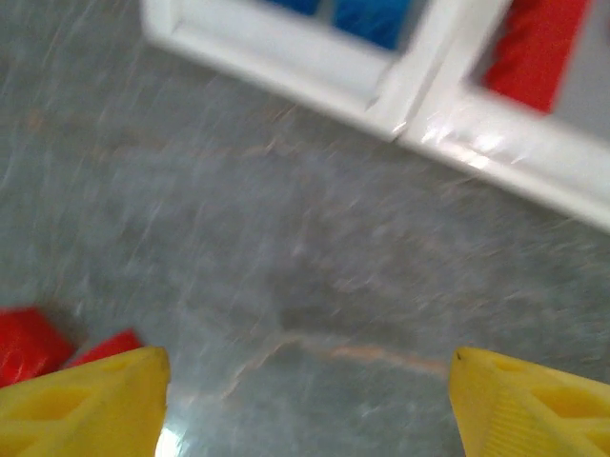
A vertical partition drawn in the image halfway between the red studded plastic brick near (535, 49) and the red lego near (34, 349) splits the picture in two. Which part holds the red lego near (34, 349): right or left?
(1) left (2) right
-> (1)
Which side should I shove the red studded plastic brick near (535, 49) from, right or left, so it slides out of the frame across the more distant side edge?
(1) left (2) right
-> (2)
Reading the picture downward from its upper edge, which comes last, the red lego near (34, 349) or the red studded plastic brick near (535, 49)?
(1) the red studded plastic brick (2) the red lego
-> (2)
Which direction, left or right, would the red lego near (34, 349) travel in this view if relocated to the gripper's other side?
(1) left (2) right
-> (2)
